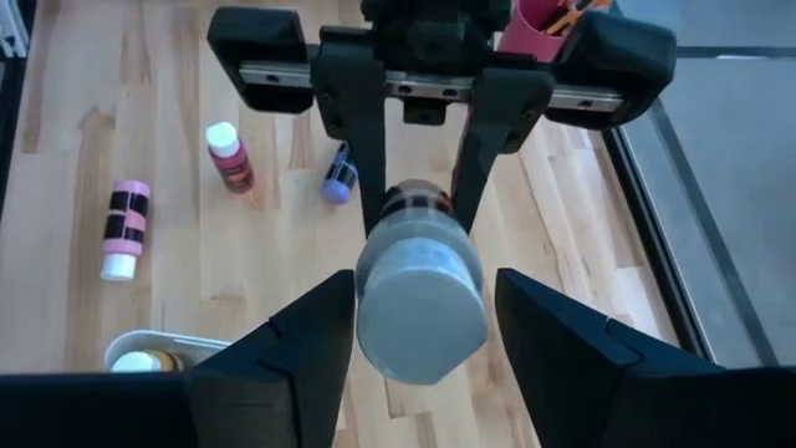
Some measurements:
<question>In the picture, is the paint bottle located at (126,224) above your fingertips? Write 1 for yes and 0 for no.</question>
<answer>1</answer>
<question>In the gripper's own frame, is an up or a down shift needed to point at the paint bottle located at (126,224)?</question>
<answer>down</answer>
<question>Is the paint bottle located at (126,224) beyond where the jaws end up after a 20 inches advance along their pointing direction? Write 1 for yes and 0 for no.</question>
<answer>0</answer>
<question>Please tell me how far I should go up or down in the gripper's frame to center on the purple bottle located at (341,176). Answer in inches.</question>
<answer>down: 2.2 inches</answer>
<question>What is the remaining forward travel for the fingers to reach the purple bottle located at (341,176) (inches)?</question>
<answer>13.5 inches</answer>
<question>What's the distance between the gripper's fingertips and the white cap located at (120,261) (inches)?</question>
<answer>15.4 inches</answer>
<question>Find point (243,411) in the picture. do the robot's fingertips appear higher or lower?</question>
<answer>higher</answer>
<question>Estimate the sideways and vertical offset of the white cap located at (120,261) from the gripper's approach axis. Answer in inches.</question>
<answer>left: 10.9 inches and down: 4.6 inches</answer>
